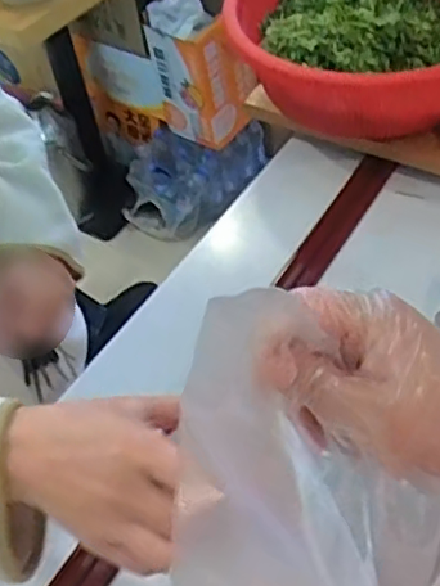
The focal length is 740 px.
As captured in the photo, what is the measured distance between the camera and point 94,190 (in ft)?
5.695

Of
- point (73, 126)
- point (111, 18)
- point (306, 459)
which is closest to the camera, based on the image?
point (306, 459)

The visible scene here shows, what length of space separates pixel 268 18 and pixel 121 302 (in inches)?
36.13

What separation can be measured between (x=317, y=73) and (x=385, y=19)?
152 mm

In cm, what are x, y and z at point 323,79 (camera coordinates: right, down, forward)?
(9.5, -19.7, 66.7)

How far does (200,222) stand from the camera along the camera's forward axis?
1784mm

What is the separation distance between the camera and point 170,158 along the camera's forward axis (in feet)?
5.460

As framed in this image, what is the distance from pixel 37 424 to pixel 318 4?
554 millimetres

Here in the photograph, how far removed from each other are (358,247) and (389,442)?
44.9 centimetres

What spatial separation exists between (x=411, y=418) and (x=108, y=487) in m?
0.170

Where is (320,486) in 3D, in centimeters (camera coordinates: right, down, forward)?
(4.3, 8.2, 32.1)

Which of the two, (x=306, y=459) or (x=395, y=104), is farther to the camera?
(x=395, y=104)

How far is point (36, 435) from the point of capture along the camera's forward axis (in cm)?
42.5

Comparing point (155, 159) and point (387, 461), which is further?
point (155, 159)

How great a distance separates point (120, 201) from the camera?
1763 mm

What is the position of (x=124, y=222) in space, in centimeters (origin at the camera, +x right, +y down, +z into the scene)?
(-23.0, -16.9, 178.8)

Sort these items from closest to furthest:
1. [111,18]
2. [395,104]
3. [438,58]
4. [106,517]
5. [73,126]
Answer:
1. [106,517]
2. [395,104]
3. [438,58]
4. [111,18]
5. [73,126]

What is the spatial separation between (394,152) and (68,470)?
50.0 cm

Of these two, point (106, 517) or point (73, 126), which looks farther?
point (73, 126)

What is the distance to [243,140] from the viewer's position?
1.712 metres

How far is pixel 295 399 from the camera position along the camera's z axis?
33.4 centimetres

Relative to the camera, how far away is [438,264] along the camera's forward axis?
28.14 inches

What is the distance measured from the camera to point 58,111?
1612 millimetres
